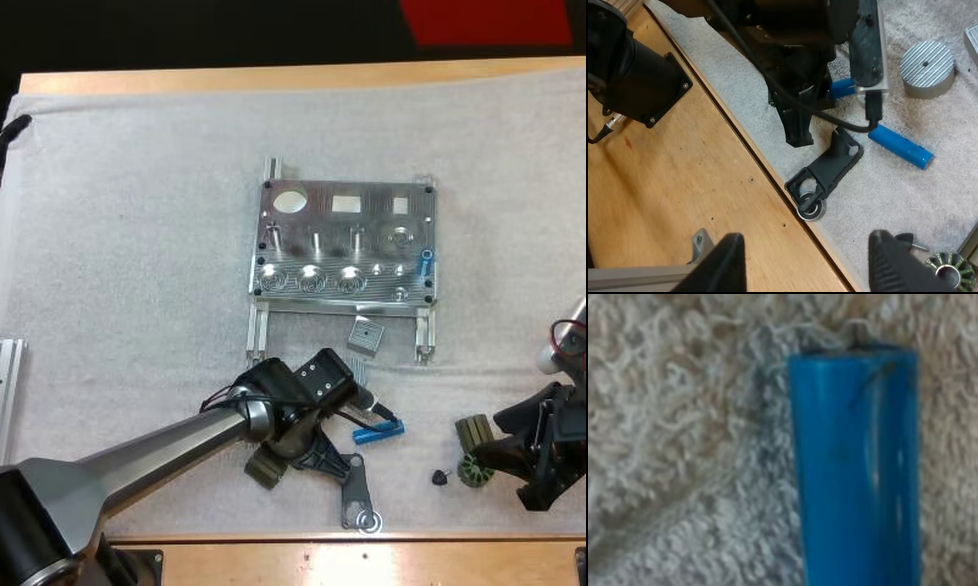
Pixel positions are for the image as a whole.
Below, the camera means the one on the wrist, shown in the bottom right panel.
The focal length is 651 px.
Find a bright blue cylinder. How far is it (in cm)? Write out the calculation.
Pixel: (859, 530)
Edges: (802, 545), (918, 542)
Span in pixels = √((918 - 802)² + (545 - 542)²) = 116 px
True span ≈ 1.5 cm
Distance from the camera = focal length · true span / span in pixels = 651 · 1.5 / 116 = 8.4 cm
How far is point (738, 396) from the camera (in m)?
0.10
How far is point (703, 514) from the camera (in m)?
0.11
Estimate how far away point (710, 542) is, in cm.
10.9
